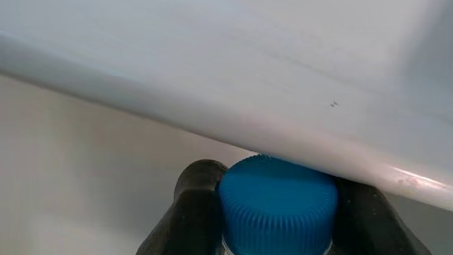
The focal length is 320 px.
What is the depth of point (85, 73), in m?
0.089
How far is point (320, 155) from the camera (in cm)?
7.6
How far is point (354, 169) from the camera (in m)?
0.075
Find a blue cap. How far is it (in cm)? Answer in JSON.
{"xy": [278, 203], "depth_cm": 7.3}
